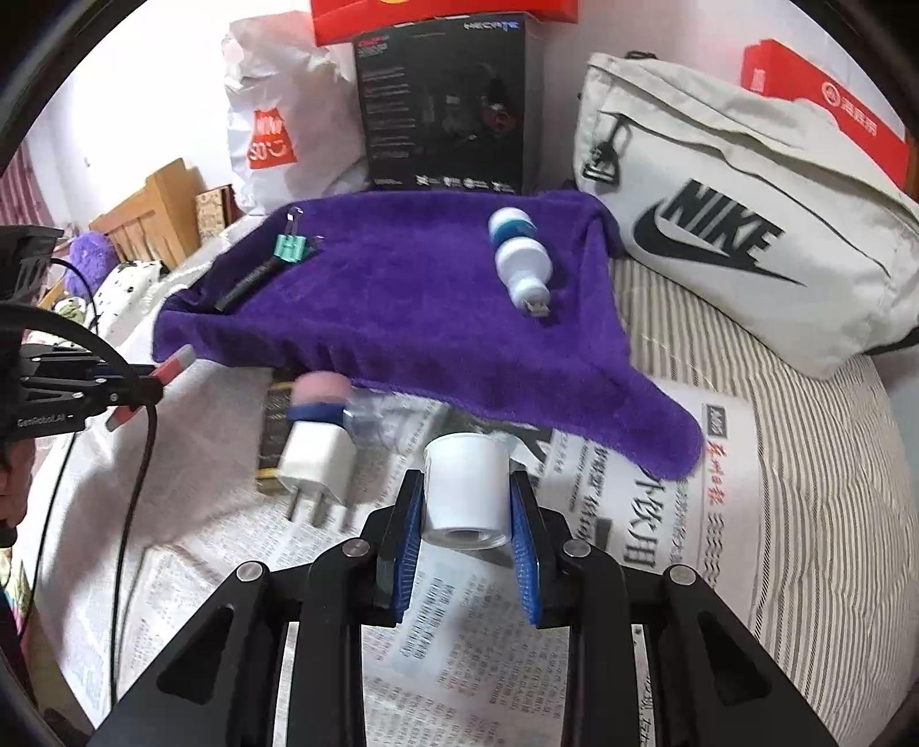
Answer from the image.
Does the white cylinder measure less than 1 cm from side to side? No
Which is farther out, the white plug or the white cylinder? That would be the white plug.
